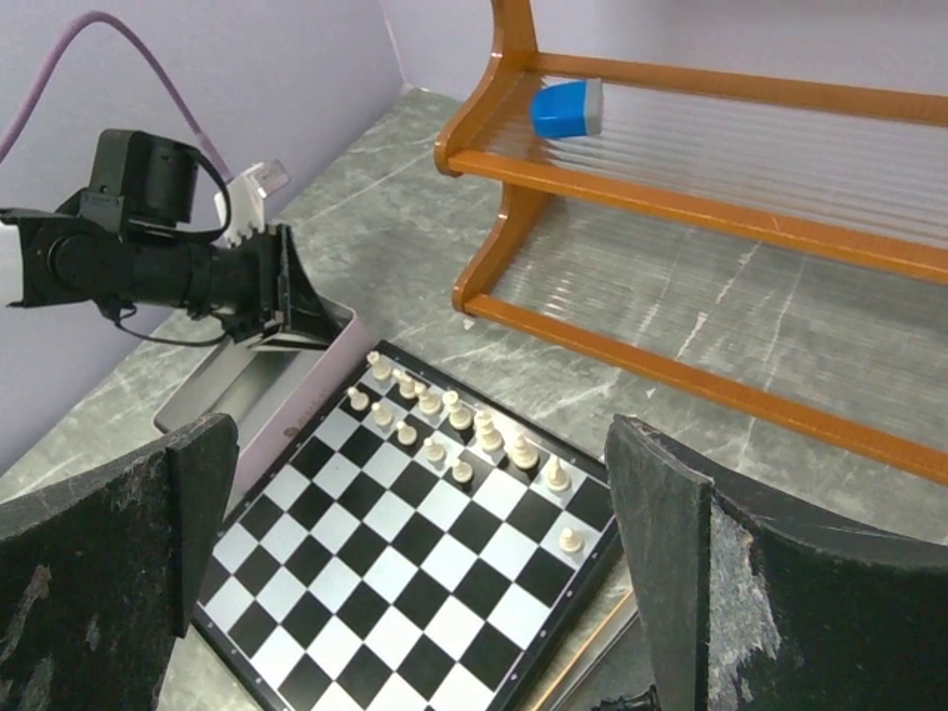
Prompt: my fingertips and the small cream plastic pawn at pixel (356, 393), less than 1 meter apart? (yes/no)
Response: yes

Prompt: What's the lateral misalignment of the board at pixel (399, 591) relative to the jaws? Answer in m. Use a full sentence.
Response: The lateral move that lines the hand up with the board at pixel (399, 591) is 0.028 meters left.

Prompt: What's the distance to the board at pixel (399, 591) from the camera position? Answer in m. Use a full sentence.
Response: The board at pixel (399, 591) sits 0.469 meters from the camera.

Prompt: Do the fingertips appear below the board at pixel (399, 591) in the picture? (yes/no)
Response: No.

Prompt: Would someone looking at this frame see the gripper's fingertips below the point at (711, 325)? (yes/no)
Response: Yes.

